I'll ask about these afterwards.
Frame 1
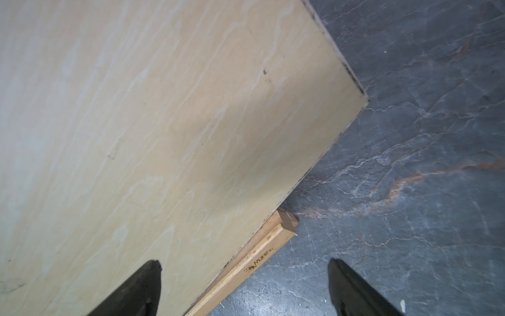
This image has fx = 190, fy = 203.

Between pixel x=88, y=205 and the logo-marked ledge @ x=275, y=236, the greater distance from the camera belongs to the logo-marked ledge @ x=275, y=236.
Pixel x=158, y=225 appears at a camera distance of 0.133 metres.
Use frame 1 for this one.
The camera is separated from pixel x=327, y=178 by 0.203 metres.
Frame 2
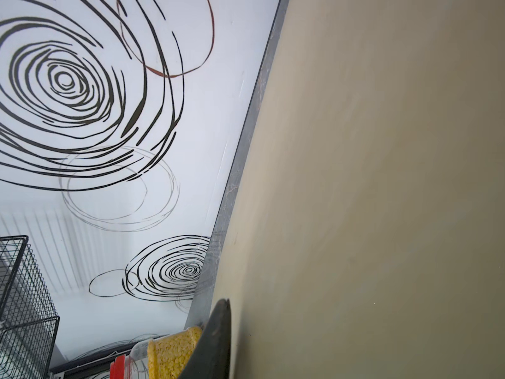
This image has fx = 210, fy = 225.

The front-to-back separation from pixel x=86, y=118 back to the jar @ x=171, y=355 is 0.178 metres.
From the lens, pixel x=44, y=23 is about 0.225 metres away.
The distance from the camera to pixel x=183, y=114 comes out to 0.338 metres.
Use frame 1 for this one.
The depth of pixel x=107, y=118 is 0.098 metres.
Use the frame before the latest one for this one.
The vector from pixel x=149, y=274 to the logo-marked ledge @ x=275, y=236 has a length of 0.107 metres.
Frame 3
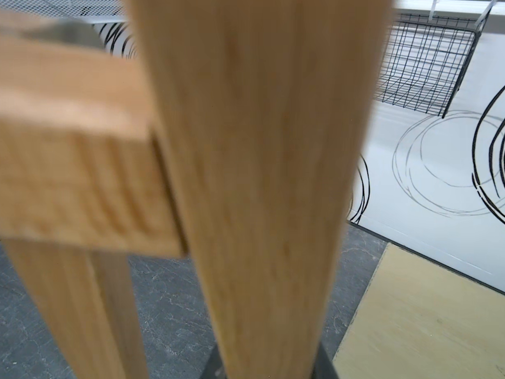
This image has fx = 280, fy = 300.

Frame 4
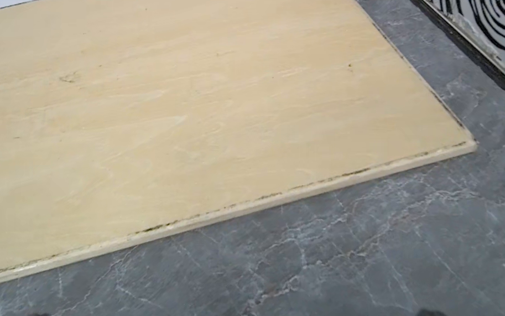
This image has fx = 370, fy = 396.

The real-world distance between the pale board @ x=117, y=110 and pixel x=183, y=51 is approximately 0.074 metres.
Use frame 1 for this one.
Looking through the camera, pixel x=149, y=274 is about 0.080 metres away.
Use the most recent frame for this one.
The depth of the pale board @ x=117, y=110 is 0.265 metres.
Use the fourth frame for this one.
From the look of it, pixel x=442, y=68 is 0.272 metres from the camera.
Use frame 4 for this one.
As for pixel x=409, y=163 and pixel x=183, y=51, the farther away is pixel x=183, y=51.
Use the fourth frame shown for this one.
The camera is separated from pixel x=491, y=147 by 0.228 metres.
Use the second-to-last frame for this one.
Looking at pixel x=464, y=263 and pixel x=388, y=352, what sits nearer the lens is pixel x=388, y=352.
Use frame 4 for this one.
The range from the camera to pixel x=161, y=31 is 0.321 metres.
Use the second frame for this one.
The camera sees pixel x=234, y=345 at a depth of 0.078 metres.
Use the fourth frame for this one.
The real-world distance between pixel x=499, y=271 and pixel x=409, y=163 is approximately 0.064 metres.
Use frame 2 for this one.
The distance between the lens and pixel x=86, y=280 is 0.499 metres.
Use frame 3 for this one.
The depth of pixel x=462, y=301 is 0.449 metres.
